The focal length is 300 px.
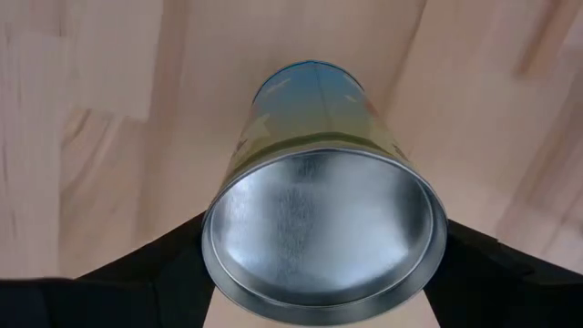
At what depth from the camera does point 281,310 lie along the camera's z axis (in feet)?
0.293

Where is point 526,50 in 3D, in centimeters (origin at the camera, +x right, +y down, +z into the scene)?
(14.2, -7.0, 17.5)

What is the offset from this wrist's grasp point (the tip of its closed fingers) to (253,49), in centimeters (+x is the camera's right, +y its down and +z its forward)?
(-3.0, -8.3, 5.2)

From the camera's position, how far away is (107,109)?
164 millimetres

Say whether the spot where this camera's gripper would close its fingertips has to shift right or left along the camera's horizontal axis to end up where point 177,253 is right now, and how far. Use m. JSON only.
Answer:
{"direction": "left", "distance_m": 0.037}

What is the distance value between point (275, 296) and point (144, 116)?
13.0 cm

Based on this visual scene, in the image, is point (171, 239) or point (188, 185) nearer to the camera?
point (171, 239)

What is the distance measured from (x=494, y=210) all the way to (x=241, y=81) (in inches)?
7.64

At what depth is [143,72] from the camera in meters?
0.160

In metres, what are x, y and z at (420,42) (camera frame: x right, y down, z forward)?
(0.075, -0.071, 0.168)

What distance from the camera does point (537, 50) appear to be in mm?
176

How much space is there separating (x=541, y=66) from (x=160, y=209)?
0.251 metres

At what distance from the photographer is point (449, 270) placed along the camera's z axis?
7.9cm

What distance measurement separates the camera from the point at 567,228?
8.61 inches

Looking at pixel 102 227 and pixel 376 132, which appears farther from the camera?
pixel 102 227

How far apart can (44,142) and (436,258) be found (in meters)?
0.203

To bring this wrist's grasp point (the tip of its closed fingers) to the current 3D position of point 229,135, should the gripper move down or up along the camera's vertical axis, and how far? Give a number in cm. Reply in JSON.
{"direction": "up", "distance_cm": 3.7}

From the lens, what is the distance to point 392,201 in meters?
0.076

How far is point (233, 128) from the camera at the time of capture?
0.568ft

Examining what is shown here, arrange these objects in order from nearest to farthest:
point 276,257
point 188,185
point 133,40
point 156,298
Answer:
1. point 156,298
2. point 276,257
3. point 133,40
4. point 188,185

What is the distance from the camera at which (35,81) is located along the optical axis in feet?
0.512

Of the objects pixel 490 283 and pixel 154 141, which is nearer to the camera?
pixel 490 283

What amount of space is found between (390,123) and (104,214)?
18.6cm

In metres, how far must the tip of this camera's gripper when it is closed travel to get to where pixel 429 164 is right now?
0.118

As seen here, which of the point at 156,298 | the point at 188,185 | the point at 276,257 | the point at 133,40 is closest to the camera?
the point at 156,298

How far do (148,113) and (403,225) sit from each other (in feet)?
0.484

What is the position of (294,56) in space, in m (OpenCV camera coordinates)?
(0.003, -0.061, 0.164)
